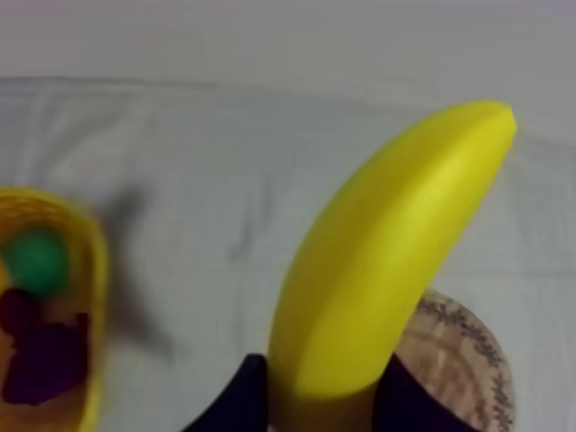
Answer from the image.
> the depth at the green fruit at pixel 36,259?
around 38.0 cm
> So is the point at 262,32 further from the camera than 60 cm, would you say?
no
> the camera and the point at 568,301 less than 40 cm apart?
no
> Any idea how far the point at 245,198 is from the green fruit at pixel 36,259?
around 24.5 cm
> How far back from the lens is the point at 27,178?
around 47.5 cm
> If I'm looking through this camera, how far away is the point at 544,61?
around 44.5 cm
